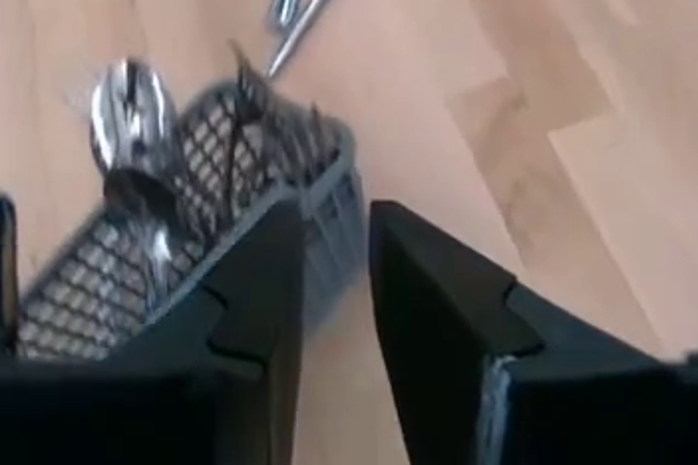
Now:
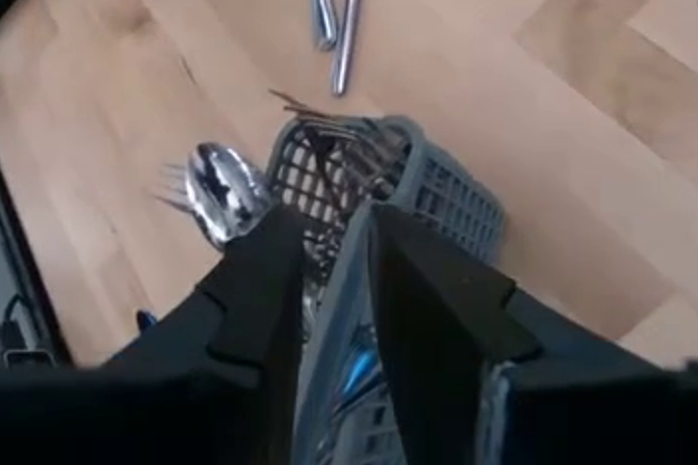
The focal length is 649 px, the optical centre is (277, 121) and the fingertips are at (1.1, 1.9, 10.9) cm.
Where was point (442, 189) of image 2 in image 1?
[342, 205]
